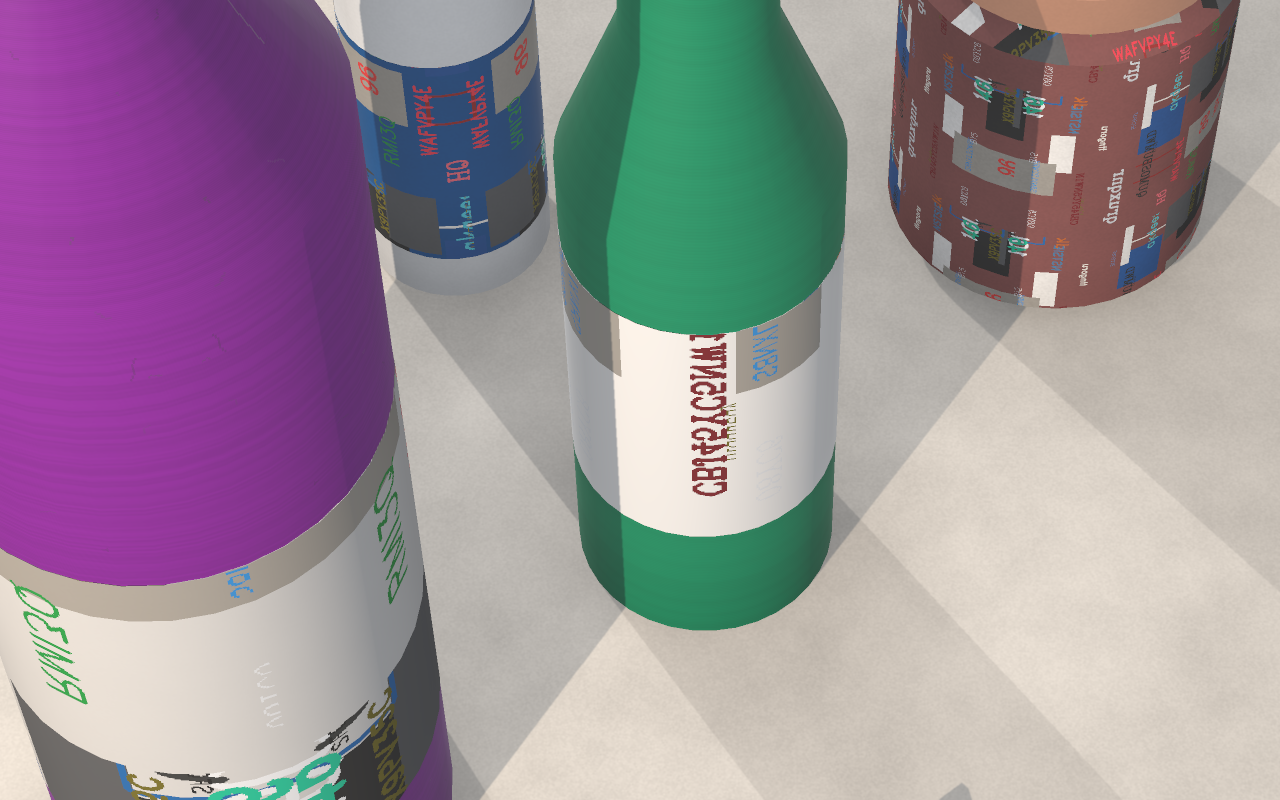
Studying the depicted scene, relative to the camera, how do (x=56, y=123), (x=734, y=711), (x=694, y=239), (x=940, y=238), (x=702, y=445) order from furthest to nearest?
(x=940, y=238)
(x=734, y=711)
(x=702, y=445)
(x=694, y=239)
(x=56, y=123)

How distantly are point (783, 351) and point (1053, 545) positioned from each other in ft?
0.402

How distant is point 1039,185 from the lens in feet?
2.529

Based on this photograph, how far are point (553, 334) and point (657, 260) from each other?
6.48 inches

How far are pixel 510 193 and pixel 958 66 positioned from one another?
0.384 feet

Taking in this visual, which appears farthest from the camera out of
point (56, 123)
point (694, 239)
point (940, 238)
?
point (940, 238)

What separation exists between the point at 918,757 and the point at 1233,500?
0.104m

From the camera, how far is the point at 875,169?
0.843m

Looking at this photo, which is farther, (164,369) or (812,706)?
(812,706)

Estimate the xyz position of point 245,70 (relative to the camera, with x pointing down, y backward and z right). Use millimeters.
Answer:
(-53, -527, -63)

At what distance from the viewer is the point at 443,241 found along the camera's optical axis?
0.805m

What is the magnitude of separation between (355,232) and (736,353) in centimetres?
13.5

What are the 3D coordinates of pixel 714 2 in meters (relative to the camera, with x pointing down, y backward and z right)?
(-0.074, -0.612, 0.014)

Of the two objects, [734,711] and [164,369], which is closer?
[164,369]

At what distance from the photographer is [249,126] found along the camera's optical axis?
0.528 metres

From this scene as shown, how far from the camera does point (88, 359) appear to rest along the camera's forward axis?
1.755 feet

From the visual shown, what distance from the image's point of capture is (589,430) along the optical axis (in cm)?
72.1

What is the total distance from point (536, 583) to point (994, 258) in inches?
5.40

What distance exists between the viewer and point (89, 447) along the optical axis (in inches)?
21.87

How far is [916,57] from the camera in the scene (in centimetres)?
76.9

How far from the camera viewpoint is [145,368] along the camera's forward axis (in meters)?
0.539

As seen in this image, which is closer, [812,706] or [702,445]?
[702,445]

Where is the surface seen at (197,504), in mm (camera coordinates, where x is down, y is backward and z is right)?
(18, -573, -77)
